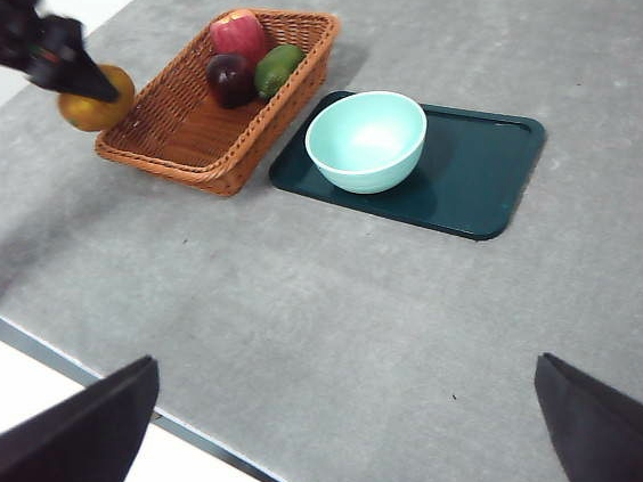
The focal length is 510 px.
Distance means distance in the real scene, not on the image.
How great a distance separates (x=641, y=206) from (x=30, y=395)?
0.576m

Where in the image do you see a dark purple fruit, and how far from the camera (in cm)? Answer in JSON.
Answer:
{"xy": [232, 78], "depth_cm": 62.4}

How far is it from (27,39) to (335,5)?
1.511 feet

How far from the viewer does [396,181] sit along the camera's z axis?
0.494 meters

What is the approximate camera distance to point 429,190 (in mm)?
515

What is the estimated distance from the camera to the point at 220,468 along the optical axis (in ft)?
1.303

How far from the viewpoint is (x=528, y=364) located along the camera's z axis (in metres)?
0.386

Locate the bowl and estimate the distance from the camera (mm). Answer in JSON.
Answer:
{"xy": [365, 141], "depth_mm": 553}

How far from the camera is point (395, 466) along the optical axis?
1.199 ft

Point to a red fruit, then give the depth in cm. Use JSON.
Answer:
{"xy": [238, 31], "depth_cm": 65.7}

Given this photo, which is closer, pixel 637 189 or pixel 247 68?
pixel 637 189

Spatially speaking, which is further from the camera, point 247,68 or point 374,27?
point 374,27

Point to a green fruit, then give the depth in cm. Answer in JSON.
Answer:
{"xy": [276, 68], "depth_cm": 61.5}

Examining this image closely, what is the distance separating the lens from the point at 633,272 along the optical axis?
0.410 meters

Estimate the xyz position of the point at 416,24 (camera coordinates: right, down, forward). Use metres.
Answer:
(0.130, -0.296, 0.704)

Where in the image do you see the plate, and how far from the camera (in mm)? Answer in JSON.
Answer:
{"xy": [475, 169], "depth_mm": 516}

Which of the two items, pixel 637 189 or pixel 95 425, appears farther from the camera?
pixel 637 189

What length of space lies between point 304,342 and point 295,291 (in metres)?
0.055

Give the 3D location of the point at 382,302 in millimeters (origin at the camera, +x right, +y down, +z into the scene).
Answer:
(54, 54, 450)

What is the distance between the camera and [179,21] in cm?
87.3

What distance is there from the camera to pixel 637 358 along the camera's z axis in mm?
369

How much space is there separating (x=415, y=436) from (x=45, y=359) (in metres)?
0.361
